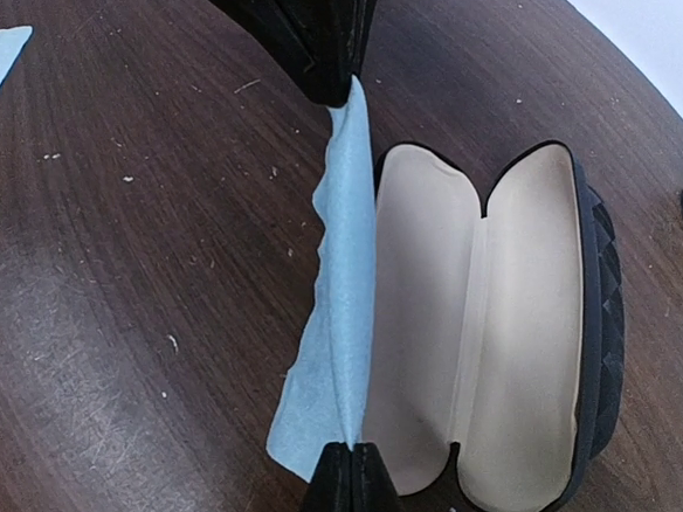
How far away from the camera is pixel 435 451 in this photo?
145 mm

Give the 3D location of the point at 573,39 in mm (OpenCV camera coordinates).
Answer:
(258, -239, 342)

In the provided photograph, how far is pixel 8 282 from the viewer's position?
0.145 metres

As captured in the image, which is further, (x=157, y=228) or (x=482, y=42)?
(x=482, y=42)

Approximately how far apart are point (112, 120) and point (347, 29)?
157 mm

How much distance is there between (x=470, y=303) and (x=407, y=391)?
0.162ft

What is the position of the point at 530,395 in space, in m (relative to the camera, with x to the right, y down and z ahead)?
(0.072, 0.054, 0.134)

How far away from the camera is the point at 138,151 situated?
0.185m

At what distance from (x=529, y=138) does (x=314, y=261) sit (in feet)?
0.589

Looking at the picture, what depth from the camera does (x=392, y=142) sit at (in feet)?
0.718

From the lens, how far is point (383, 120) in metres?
0.224

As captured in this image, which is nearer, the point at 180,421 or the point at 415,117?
the point at 180,421

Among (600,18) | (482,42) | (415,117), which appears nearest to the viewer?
(415,117)

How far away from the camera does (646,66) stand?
1.218 feet

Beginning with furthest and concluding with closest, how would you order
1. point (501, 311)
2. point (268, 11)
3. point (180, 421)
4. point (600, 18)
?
point (600, 18) > point (501, 311) > point (180, 421) > point (268, 11)

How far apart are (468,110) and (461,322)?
0.152m

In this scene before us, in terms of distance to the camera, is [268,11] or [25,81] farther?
[25,81]

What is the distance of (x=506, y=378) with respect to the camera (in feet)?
0.493

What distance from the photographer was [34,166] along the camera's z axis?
0.552ft

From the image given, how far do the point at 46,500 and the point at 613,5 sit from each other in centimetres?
69.3

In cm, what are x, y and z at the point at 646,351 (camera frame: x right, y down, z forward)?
(20.0, 6.4, 20.2)

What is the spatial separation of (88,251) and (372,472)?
15.8 centimetres

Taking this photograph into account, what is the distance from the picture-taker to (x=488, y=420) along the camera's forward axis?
0.474 ft
